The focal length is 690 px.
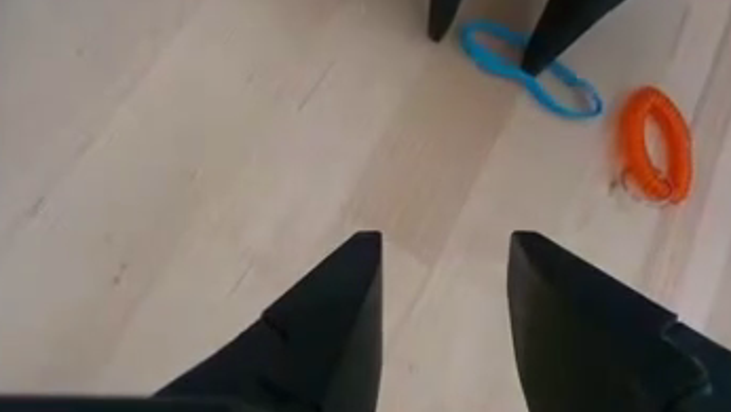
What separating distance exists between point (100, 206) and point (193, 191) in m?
0.034

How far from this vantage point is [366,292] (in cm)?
8.3

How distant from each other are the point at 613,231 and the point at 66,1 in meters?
0.261

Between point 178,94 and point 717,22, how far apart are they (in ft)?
0.990

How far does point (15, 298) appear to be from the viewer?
0.783 feet

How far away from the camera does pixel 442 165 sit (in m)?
0.302

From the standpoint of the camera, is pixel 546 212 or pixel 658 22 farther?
pixel 658 22

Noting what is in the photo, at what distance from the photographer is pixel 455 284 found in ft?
0.968

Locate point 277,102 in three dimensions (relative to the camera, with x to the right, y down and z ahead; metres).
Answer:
(-0.036, -0.043, 0.281)

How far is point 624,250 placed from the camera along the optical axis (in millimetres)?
328

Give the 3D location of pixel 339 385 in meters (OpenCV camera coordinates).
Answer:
(-0.002, 0.017, 0.066)

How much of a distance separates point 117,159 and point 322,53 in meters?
0.095

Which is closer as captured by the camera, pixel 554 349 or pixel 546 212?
pixel 554 349

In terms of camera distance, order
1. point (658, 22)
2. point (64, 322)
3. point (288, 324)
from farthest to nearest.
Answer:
point (658, 22) > point (64, 322) > point (288, 324)

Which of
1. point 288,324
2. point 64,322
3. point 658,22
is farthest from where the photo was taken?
point 658,22

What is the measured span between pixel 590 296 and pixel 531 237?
0.97 inches

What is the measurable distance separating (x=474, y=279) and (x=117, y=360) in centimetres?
14.5

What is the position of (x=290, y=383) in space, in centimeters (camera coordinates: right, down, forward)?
(-0.7, 1.6, 6.2)

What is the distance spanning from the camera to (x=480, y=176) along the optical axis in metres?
0.308

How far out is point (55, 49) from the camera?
25.5 cm

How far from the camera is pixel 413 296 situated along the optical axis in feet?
0.944

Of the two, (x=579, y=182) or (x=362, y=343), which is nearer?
(x=362, y=343)

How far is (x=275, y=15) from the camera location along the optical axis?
287 mm
